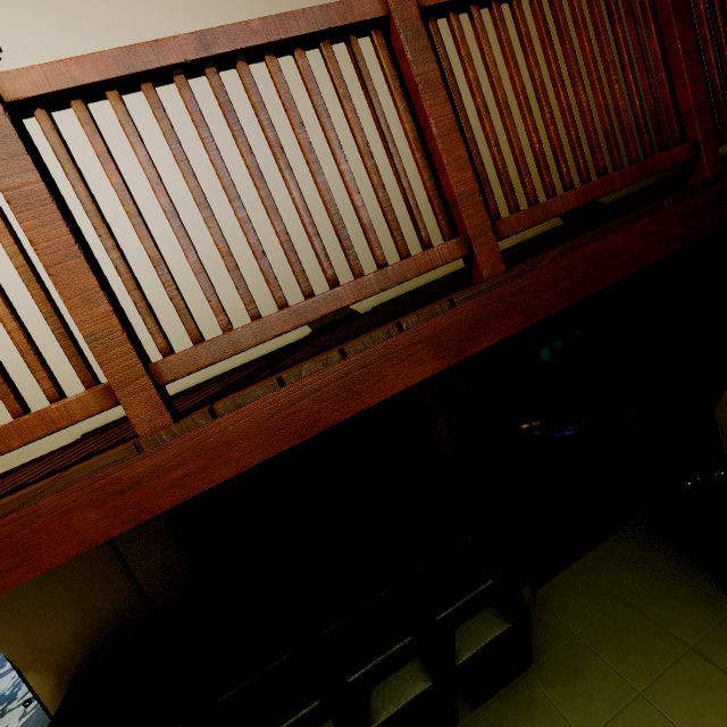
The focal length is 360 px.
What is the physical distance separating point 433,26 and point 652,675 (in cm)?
390

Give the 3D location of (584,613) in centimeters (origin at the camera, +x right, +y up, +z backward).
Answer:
(185, -209, -304)

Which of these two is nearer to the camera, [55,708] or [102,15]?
[102,15]

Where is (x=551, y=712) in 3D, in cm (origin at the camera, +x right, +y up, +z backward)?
(130, -242, -252)

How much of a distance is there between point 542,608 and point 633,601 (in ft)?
2.32

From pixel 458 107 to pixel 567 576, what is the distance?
3937mm

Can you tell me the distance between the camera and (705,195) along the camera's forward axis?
1.50 metres

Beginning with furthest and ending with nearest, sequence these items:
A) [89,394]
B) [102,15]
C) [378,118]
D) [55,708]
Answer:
[55,708], [102,15], [378,118], [89,394]

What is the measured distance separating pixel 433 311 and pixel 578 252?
0.63m

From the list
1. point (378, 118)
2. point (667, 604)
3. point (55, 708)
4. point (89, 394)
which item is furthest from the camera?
point (667, 604)

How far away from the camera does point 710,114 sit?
149cm

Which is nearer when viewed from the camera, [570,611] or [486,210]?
[486,210]

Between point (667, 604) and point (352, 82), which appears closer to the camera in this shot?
point (352, 82)

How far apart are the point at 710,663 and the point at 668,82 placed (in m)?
3.46

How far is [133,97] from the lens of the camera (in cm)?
218

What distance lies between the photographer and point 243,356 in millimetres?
2449

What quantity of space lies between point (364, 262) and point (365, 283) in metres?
1.58

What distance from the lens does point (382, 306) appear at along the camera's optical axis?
251cm

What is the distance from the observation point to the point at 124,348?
953mm

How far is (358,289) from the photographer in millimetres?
1130

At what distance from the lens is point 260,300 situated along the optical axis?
2.46 metres

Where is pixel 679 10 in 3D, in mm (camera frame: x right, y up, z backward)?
(1227, 1368, -1410)

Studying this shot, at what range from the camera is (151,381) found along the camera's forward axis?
977 millimetres
